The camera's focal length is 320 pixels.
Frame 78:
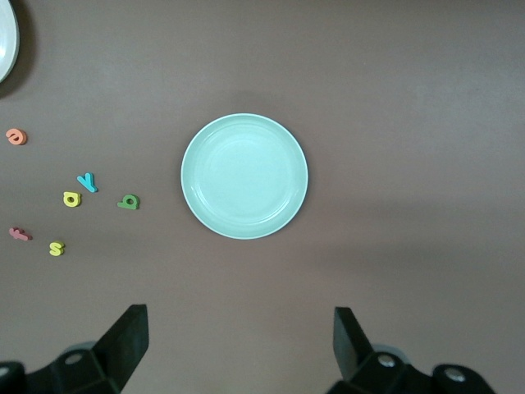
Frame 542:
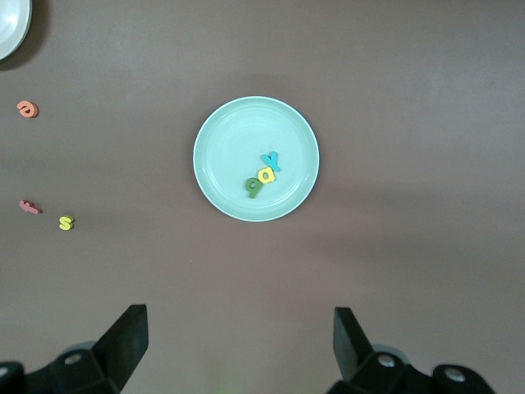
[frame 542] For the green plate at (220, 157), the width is 0.200 metres.
